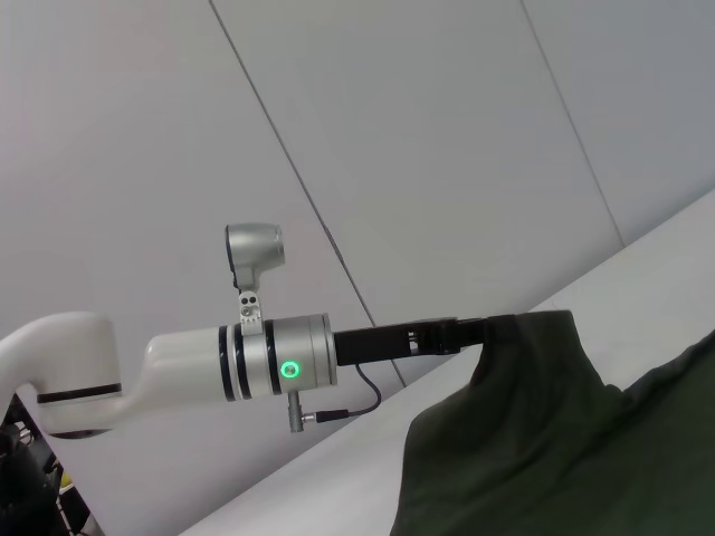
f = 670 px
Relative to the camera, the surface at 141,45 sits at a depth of 29.6 inches.
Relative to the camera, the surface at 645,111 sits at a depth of 37.7 inches.
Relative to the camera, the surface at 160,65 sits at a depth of 29.9 inches.
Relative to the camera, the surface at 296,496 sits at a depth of 28.4 inches.
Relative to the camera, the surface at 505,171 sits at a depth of 35.6 inches.
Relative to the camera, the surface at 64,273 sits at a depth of 29.5 inches.
